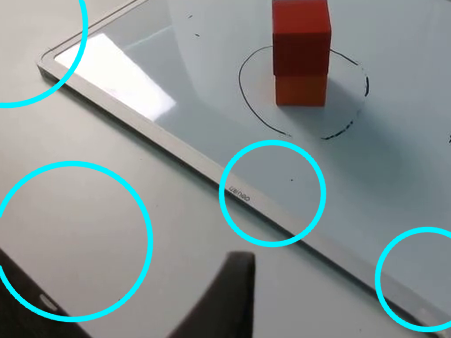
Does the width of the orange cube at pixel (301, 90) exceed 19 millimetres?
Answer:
yes
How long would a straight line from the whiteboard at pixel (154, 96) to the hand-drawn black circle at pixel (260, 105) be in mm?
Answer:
~109 millimetres
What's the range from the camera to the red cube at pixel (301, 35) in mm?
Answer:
~451 millimetres
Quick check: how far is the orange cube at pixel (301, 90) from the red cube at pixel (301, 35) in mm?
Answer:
~71 millimetres
